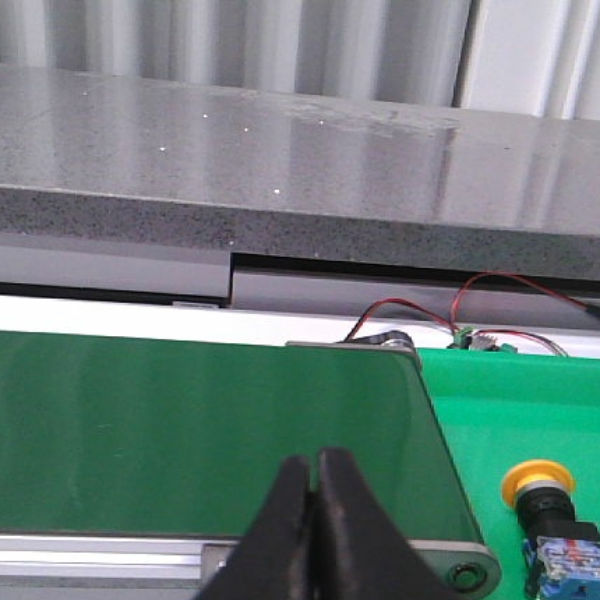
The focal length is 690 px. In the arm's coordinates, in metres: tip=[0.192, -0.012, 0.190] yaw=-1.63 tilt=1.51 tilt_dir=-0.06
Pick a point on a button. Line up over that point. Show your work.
Button: at (558, 542)
Where the gripper would land: below the image
Offset right in the image ≈ 0.119 m
Offset up in the image ≈ 0.162 m
Image right, in the arm's axes = (cos(yaw), sin(yaw)) = (cos(-1.63), sin(-1.63)) = (-0.059, -0.998)
Image up, in the arm's axes = (-sin(yaw), cos(yaw)) = (0.998, -0.059)
Move = offset right × image right + offset up × image up = 0.119 × (-0.059, -0.998) + 0.162 × (0.998, -0.059) = (0.155, -0.128) m
Target = tip + move = (0.192, -0.012) + (0.155, -0.128) = (0.347, -0.140) m
Distance to move = √(0.155² + (-0.128)²) = 0.201 m
Lined up already (within 0.02 m)? 0.201 ≥ 0.02, so no
